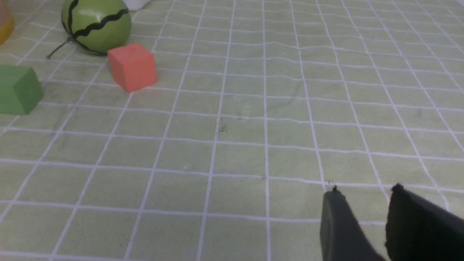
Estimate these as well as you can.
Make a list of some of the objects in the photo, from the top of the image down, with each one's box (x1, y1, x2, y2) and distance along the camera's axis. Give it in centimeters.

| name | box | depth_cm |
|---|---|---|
| green watermelon | [61, 0, 132, 55] | 39.5 |
| red cube | [108, 43, 157, 92] | 36.6 |
| green cube | [0, 65, 44, 115] | 34.0 |

